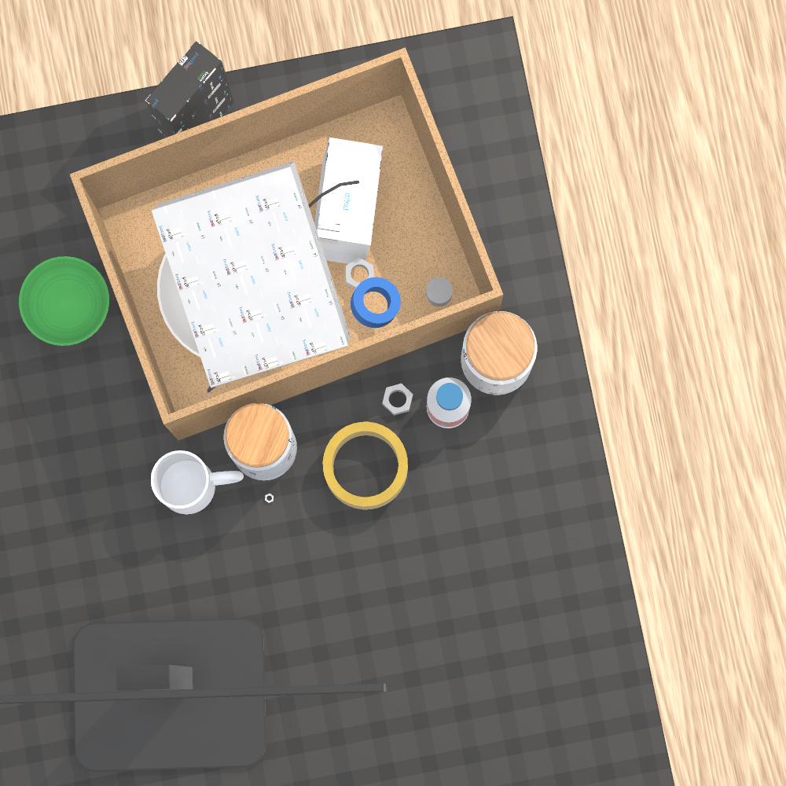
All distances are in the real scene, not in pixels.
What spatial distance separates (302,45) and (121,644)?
1332 mm

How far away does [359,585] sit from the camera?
9.033 ft

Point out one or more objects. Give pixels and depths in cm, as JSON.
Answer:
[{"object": "mug", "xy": [187, 482], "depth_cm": 276.5}, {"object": "bottle", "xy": [448, 402], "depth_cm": 267.4}]

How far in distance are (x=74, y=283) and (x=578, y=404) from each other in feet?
2.00

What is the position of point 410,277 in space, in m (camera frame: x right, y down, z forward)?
(0.021, -0.136, 2.795)

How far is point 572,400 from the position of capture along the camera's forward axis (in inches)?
109.40

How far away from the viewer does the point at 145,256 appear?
280.0cm

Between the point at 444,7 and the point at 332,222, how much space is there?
114.7cm

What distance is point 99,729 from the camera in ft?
8.94

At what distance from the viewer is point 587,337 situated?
12.132 feet

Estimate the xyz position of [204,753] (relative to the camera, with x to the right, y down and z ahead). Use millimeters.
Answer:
(-215, 412, 2721)

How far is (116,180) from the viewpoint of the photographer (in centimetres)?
271.0

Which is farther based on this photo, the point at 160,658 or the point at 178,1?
the point at 178,1

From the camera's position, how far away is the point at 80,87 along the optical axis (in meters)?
3.75

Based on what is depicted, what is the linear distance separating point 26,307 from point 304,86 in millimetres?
427

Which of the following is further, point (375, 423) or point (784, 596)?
point (784, 596)

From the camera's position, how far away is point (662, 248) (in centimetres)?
371.5
